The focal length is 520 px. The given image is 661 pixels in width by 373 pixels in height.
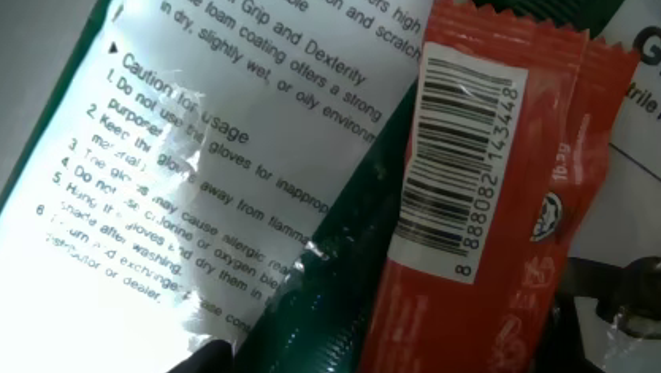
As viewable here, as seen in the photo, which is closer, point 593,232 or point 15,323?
point 593,232

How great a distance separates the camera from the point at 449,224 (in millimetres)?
77

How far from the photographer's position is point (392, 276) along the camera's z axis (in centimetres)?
8.0

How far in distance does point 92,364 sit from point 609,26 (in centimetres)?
11.0

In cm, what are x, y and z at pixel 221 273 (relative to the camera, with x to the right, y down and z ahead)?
(-2.0, 1.6, 9.6)

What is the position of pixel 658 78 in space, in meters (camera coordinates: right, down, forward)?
(0.051, -0.017, 0.075)

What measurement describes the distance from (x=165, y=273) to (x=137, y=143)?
2.4 centimetres

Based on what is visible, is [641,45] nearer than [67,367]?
Yes

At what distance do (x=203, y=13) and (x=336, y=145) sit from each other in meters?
0.031

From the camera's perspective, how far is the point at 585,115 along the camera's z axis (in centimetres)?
7.4

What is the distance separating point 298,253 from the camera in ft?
0.304

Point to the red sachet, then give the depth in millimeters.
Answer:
[487, 219], 75 millimeters

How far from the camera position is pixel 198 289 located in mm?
98

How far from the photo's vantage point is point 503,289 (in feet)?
0.253

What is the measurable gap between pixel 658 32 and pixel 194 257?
8.7 centimetres

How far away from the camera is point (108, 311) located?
0.332 ft

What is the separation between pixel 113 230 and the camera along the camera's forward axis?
98 millimetres
